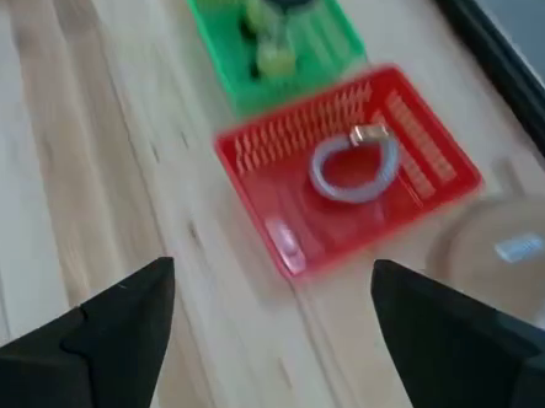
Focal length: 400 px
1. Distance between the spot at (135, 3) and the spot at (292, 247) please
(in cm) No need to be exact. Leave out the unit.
29
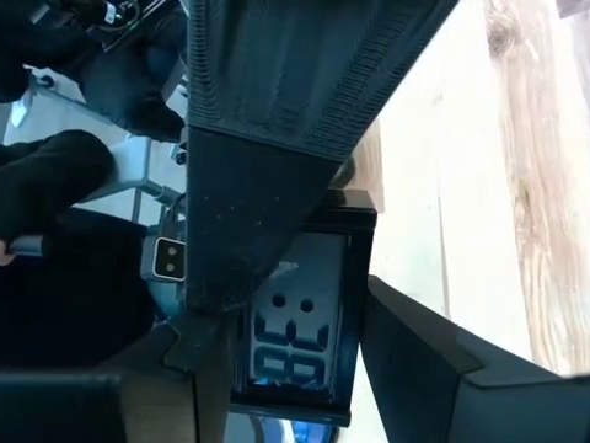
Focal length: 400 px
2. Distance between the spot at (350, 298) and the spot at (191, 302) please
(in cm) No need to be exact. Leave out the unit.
4
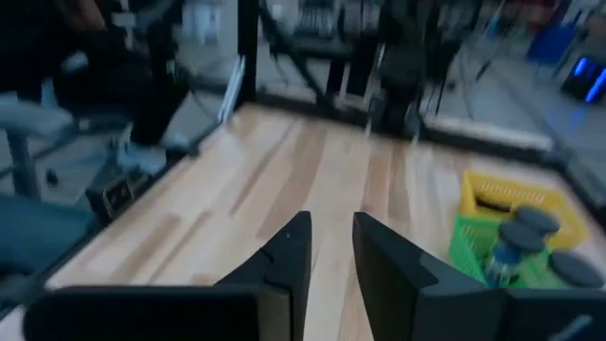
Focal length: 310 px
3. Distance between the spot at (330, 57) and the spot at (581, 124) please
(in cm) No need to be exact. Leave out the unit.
364
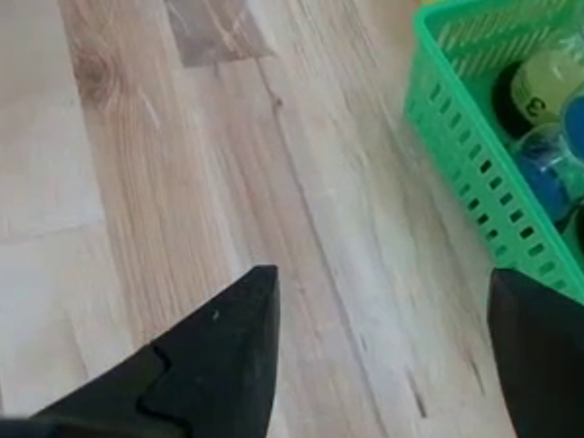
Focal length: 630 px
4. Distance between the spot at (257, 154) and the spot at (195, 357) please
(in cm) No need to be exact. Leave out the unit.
19
